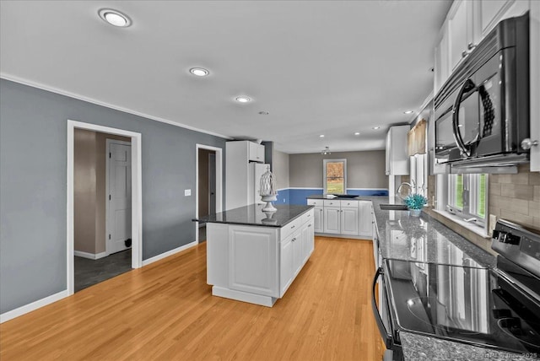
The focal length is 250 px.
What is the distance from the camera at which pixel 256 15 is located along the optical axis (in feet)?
4.86

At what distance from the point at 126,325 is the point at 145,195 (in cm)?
200

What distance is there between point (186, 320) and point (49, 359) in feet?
3.28

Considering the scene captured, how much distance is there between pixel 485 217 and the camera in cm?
154

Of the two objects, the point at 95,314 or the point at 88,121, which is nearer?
the point at 95,314

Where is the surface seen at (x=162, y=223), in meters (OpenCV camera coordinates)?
(-1.78, 0.72, 4.22)

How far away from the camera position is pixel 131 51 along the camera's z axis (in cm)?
189

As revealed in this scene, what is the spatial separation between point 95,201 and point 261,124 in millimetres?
3088

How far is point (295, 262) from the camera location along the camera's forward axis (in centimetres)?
324

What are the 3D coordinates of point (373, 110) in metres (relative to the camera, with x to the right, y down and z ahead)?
(1.48, -1.00, 3.65)

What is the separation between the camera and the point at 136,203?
3.77 m

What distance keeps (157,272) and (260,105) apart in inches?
108

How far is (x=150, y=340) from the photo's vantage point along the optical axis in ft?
6.96

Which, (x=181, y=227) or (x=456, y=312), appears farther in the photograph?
(x=181, y=227)

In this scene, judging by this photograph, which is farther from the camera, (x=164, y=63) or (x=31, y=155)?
(x=31, y=155)

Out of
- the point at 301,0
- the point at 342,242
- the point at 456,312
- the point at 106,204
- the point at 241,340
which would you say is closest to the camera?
the point at 456,312

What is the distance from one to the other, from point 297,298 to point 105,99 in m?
3.27

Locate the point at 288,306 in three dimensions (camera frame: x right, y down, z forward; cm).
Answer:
(19, 132, 267)

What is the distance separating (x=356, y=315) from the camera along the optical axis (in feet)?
8.21

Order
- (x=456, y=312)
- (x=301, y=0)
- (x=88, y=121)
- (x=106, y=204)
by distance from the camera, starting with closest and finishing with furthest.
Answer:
1. (x=456, y=312)
2. (x=301, y=0)
3. (x=88, y=121)
4. (x=106, y=204)

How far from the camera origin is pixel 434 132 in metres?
1.50

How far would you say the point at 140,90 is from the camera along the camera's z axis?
278 centimetres

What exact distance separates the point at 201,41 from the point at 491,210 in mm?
2127
